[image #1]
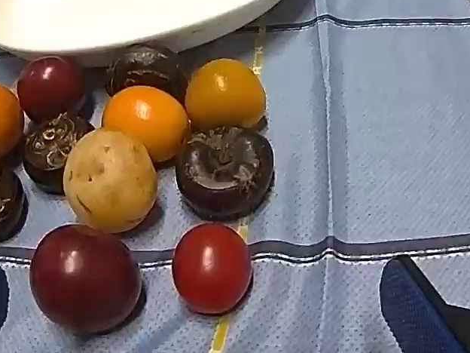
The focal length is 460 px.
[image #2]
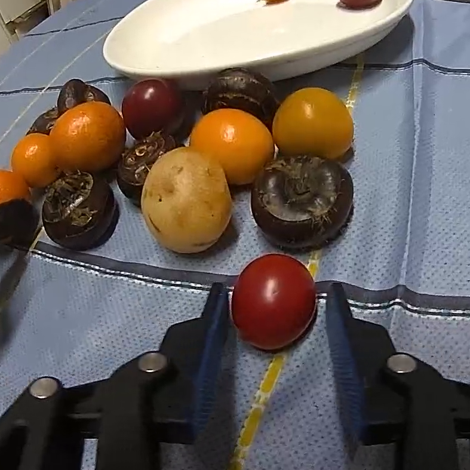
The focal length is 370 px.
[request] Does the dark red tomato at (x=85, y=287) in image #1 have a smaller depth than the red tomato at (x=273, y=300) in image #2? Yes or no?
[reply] No
